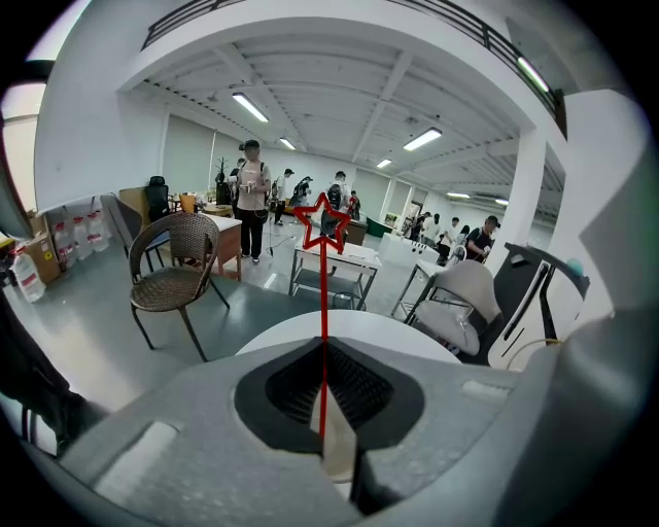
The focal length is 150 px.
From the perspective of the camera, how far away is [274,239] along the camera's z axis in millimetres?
3383

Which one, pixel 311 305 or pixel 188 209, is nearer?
pixel 311 305

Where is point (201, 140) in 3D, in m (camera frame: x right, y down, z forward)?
(-3.323, -3.225, 2.812)

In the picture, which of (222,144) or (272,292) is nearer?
(272,292)

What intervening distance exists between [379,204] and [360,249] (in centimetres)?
481.6

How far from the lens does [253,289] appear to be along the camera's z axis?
1.326m

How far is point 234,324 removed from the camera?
36.92 inches

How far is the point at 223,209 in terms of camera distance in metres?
3.430

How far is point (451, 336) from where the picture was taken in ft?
2.119

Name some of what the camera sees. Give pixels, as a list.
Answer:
- stick (323, 297)

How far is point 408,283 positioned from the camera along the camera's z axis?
1725 mm

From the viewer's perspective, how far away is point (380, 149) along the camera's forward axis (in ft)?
12.977

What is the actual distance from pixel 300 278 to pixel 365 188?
16.881ft

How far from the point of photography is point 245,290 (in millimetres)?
1287

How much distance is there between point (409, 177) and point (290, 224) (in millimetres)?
4667

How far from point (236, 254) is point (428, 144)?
4.340 m

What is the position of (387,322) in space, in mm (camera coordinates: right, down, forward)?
(159, 160, 370)

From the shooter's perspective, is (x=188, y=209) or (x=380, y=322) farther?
(x=188, y=209)
